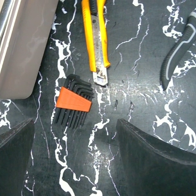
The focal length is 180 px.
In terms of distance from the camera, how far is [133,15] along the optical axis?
263 mm

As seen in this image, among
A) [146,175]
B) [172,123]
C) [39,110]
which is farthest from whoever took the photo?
[39,110]

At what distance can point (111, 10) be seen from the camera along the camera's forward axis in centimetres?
26.8

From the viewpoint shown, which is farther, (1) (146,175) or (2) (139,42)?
(2) (139,42)

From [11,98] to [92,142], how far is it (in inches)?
5.00

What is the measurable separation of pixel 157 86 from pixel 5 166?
215mm

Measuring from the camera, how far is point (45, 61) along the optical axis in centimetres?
27.6

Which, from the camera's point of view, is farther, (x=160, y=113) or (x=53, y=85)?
(x=53, y=85)

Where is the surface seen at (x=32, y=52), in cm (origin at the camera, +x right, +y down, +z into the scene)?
(-8.6, -6.0, 22.4)

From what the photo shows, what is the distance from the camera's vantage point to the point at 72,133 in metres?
0.260

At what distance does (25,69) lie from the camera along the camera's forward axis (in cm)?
21.8

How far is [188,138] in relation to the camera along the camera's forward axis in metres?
0.240

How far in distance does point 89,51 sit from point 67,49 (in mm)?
42

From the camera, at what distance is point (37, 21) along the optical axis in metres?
0.217

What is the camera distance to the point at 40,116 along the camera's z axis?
0.269 m

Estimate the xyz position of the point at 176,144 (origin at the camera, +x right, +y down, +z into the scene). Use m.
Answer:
(0.101, 0.060, 0.241)

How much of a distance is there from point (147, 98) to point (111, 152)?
90 mm
